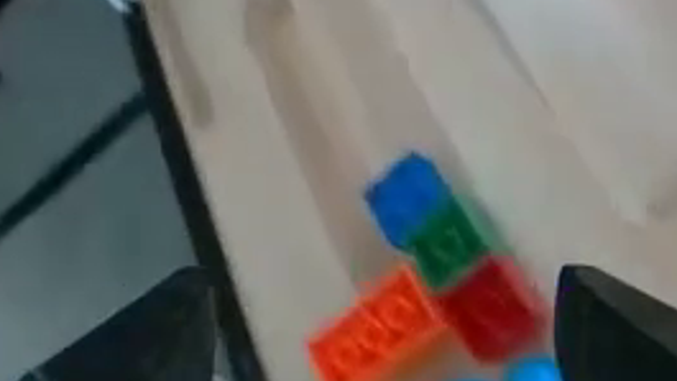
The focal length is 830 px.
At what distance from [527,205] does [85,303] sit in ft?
5.50

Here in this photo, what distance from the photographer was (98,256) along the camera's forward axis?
74.30 inches

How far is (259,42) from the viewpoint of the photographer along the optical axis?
1.547 ft

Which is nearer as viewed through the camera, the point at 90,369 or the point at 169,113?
the point at 90,369

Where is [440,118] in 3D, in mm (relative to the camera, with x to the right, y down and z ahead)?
(47, -33, 387)

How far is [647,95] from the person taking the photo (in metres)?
0.33

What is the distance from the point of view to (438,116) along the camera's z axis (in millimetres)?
388

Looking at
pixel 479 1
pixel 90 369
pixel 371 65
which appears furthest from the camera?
pixel 371 65

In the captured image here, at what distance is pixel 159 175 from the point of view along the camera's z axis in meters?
0.50

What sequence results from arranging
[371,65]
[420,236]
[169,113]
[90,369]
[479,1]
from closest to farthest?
[90,369]
[420,236]
[479,1]
[371,65]
[169,113]

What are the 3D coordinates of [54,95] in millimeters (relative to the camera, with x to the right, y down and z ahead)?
(-740, -247, 2148)

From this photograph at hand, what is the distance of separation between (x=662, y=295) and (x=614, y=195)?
4.3 centimetres

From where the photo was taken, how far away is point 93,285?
187.2cm

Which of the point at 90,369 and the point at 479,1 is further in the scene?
the point at 479,1

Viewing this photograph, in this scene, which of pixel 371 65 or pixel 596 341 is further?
pixel 371 65

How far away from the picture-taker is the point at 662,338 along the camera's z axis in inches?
3.29

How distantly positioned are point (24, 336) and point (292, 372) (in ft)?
5.77

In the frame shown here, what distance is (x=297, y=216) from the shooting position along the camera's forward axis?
1.393ft

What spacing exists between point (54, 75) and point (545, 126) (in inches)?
79.40

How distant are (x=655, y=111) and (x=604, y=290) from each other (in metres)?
0.25

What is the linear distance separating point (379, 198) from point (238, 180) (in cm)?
11.3

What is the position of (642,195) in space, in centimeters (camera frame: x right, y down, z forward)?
(11.8, 0.2, 32.3)

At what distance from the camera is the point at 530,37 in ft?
1.21
